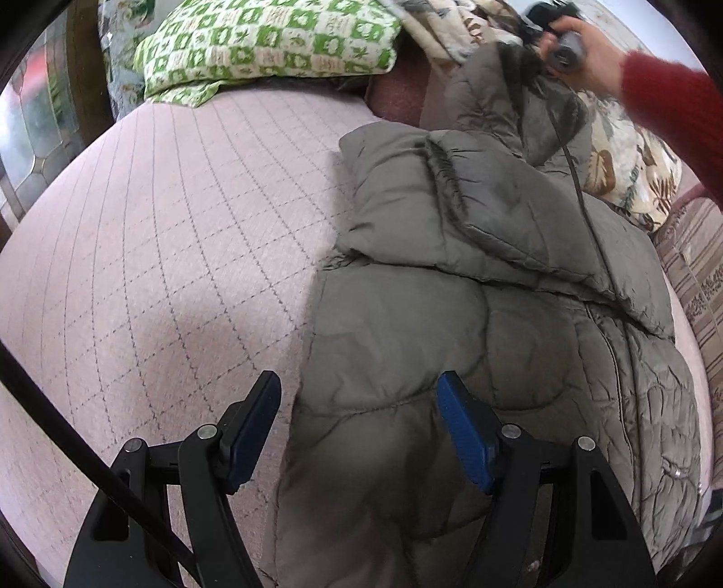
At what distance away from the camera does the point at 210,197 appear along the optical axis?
0.718ft

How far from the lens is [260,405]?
89 millimetres

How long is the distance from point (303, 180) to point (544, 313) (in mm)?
242

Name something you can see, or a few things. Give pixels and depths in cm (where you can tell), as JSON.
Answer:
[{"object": "pink quilted bedcover", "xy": [157, 270], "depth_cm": 16.8}, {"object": "grey padded coat", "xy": [473, 317], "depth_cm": 15.5}, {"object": "green-checked pillow", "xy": [266, 46]}, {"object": "red sleeve", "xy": [678, 103]}]

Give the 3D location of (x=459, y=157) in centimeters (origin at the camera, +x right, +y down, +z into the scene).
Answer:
(7.2, -10.4, 17.1)

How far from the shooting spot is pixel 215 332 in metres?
0.15

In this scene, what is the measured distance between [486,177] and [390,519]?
20.3cm

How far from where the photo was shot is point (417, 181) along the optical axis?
0.18m

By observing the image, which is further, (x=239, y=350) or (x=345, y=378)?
(x=239, y=350)

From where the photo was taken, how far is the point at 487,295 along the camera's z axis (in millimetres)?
170

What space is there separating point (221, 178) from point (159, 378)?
0.20 metres

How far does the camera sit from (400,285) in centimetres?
15.7

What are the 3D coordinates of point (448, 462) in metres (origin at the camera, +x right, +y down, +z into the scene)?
(0.040, 0.072, 0.106)

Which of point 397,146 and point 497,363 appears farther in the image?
point 397,146

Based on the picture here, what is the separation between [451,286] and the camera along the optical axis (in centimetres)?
16.3

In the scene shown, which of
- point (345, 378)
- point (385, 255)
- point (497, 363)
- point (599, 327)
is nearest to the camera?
point (345, 378)

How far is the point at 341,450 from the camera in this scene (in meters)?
0.10

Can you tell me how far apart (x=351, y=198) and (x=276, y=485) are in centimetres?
23.6
